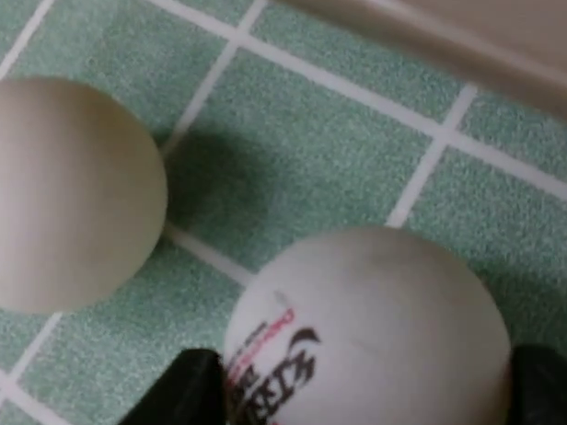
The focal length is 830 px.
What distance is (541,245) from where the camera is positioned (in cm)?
13.1

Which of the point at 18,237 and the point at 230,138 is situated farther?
the point at 230,138

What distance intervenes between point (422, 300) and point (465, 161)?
0.145 feet

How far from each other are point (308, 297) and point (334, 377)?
0.035 ft

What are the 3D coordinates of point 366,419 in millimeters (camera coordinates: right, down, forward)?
(10, 24, 96)

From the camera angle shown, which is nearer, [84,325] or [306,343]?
[306,343]

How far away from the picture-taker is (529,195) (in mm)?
133

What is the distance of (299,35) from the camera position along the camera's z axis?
15.8cm

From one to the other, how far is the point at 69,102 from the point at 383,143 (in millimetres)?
53

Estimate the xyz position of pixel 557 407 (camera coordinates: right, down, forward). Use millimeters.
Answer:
(32, 23, 96)

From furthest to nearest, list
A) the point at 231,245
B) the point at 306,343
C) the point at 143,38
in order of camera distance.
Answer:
the point at 143,38
the point at 231,245
the point at 306,343

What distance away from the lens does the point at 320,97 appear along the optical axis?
153mm

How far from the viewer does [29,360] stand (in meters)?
0.16

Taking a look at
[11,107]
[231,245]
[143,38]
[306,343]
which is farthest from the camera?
[143,38]

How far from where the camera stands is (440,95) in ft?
0.47

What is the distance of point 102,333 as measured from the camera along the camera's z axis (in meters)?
0.15

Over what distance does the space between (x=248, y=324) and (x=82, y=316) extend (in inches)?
2.32

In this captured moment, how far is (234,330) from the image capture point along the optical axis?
0.11 metres

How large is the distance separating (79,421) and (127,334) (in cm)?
1.7

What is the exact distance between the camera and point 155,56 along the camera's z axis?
6.67 inches

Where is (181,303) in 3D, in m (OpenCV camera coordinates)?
(-0.018, 0.016, 0.151)

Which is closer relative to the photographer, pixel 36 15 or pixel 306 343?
pixel 306 343
